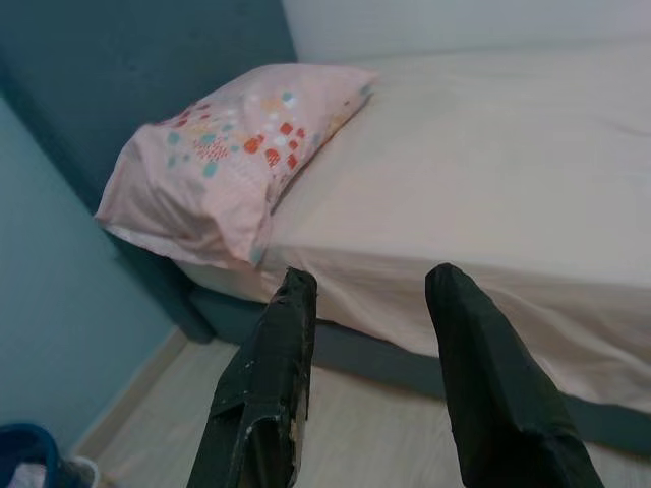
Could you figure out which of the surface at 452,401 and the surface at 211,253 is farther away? The surface at 211,253
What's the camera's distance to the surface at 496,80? 102.1 centimeters
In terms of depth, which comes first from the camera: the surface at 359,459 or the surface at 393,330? The surface at 393,330
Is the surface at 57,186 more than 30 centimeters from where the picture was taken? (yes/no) Yes
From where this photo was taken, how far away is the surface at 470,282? 9.3 centimeters
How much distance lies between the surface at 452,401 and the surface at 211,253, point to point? 74.8 centimeters
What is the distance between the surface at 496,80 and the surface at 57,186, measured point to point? 102.4 centimeters
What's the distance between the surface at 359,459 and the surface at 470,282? 88.7 centimeters
